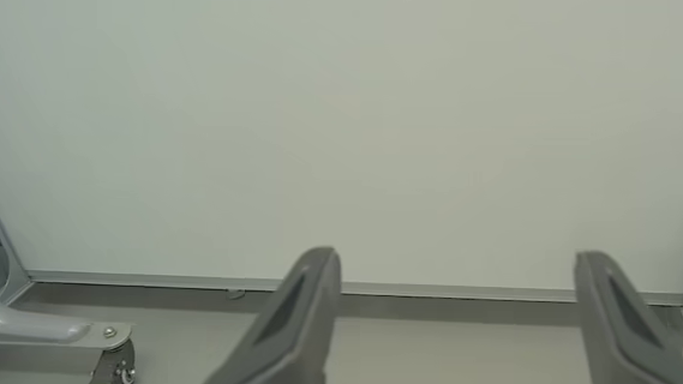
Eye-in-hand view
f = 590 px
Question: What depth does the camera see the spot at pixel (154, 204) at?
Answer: 0.819 meters

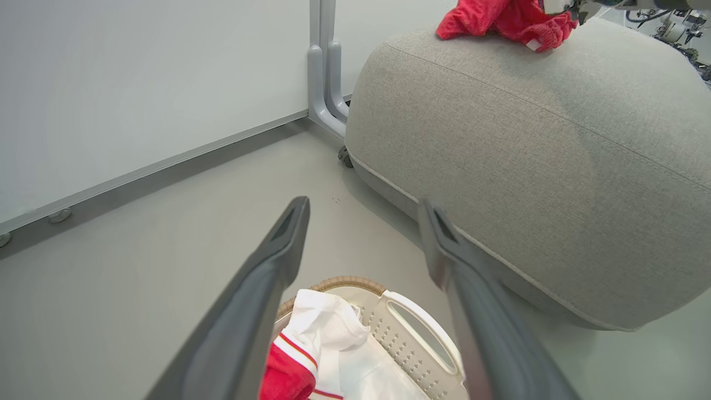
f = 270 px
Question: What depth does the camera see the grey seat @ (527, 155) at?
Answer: 0.327 meters

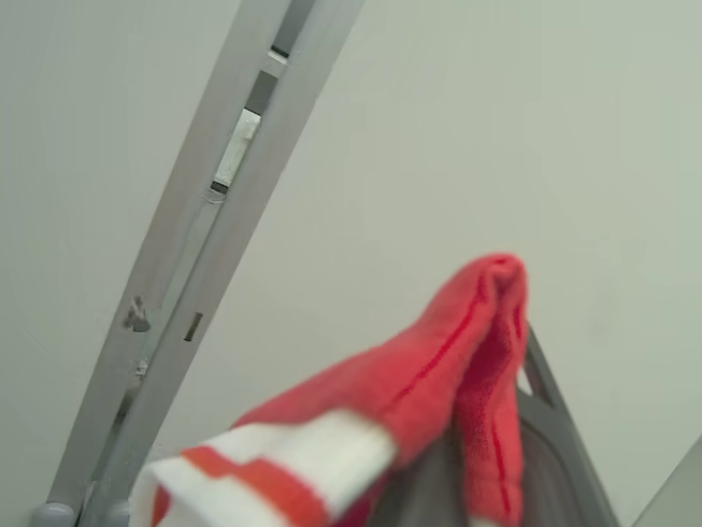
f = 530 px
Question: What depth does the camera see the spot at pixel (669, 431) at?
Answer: 0.916 meters

